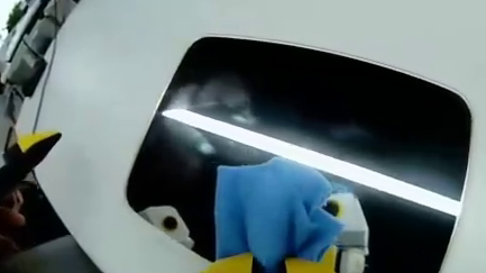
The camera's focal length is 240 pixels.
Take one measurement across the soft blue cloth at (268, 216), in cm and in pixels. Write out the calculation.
Physical size ≈ 5.2 cm
Edges: (215, 225), (321, 208)
Size in the image = sqrt((321 - 215)^2 + (225 - 208)^2) = 107 px
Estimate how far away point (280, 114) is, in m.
0.15
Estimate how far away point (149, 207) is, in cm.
16.5
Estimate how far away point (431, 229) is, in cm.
10.4
